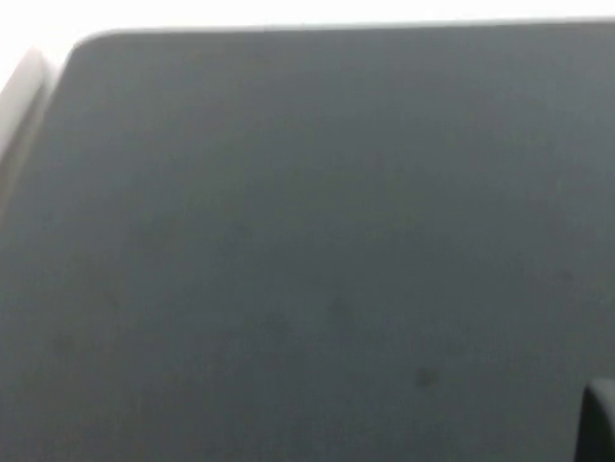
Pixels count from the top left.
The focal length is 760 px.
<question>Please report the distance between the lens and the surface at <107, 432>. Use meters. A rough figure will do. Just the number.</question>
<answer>0.28</answer>
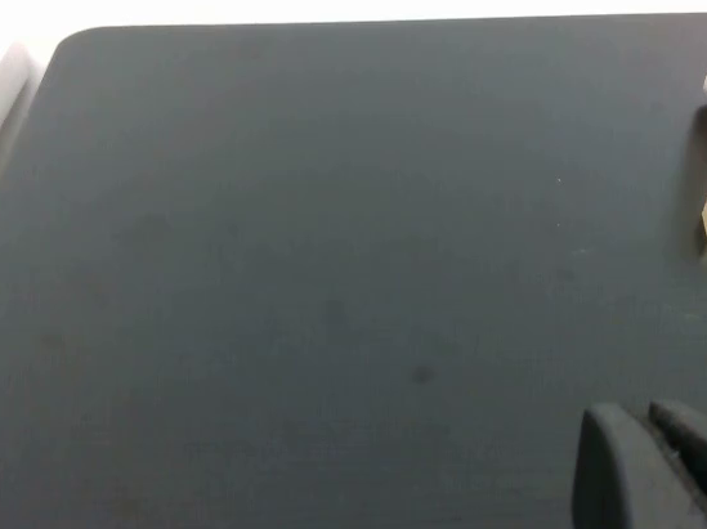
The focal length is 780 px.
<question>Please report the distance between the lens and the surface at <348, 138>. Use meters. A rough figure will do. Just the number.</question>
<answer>0.42</answer>
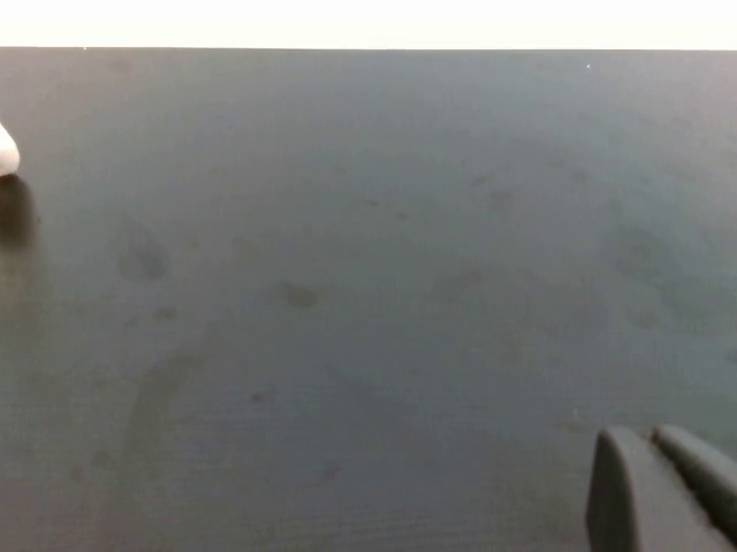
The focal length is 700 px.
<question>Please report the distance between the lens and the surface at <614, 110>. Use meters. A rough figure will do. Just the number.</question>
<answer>0.51</answer>
